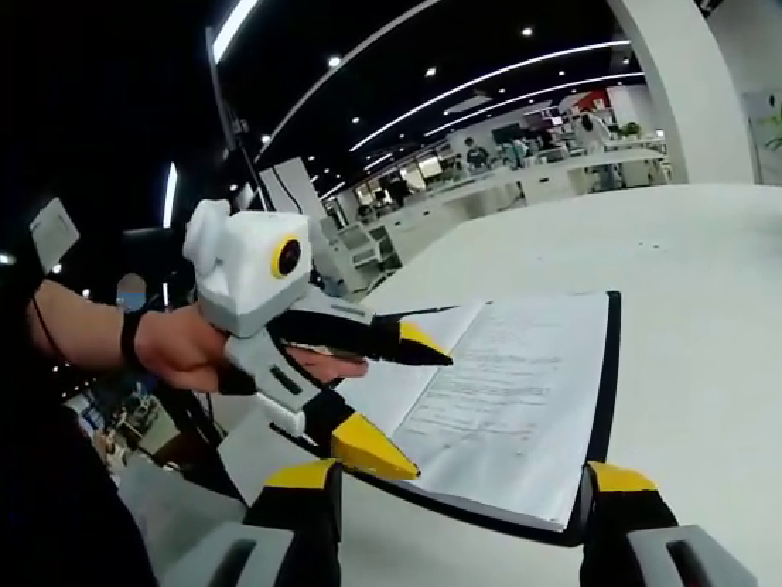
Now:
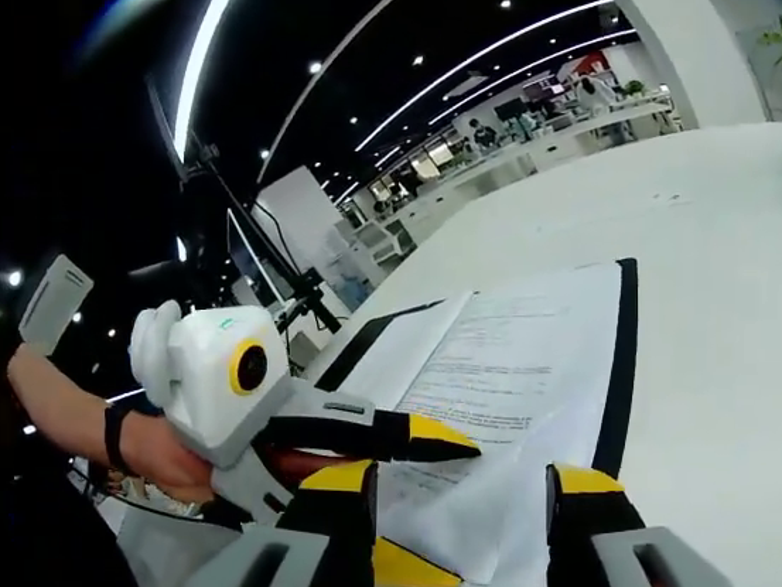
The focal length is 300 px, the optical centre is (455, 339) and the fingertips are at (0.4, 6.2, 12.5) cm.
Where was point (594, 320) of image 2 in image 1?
[585, 342]
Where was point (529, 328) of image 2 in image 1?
[528, 342]
